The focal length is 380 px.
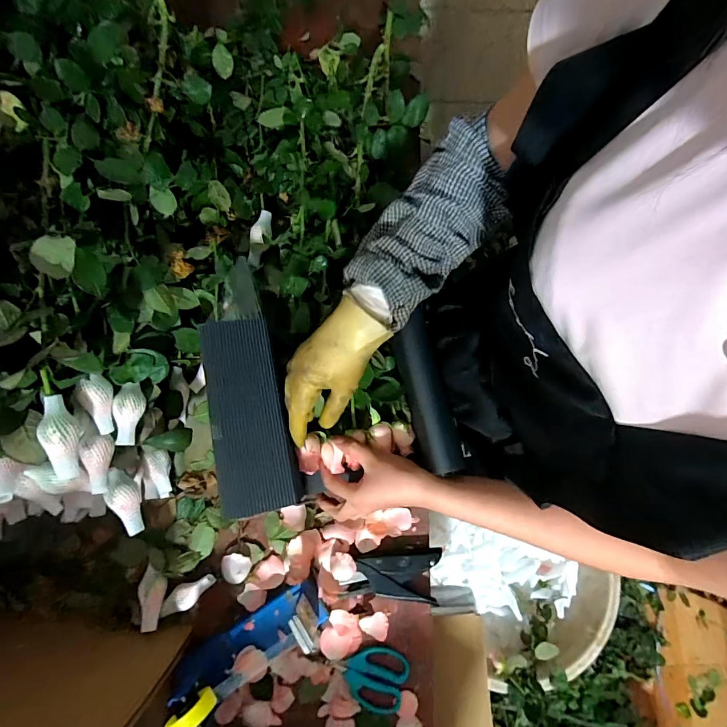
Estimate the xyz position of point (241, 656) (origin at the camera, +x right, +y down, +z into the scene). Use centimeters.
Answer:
(-15.9, 38.1, 49.9)

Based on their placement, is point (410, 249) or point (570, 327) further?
point (410, 249)

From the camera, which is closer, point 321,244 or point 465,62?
point 321,244

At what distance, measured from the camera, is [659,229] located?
18.7 centimetres

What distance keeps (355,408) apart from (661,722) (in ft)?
5.631

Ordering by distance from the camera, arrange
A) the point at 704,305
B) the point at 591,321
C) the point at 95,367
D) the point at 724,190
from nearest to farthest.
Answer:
the point at 724,190, the point at 704,305, the point at 591,321, the point at 95,367

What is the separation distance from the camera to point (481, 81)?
3.576 ft

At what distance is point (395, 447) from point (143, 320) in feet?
1.159

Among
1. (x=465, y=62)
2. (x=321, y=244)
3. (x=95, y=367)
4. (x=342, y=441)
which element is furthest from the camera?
(x=465, y=62)

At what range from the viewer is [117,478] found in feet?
1.502

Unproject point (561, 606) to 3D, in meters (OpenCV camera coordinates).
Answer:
(0.567, 0.696, 1.099)

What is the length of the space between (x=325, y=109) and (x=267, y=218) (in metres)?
0.182

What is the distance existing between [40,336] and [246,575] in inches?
15.83

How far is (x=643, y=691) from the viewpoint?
50.75 inches

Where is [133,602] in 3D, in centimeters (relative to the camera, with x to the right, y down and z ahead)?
(-31.3, 32.6, 52.5)

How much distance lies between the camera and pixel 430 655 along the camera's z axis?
21.59 inches

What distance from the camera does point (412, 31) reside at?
2.666 ft

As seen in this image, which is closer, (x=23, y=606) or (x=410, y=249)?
(x=410, y=249)

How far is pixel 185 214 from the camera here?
1.953 feet

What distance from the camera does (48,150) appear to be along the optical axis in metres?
0.446

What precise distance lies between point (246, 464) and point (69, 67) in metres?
0.511

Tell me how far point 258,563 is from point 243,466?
0.235 m

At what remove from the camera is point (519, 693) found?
935 mm
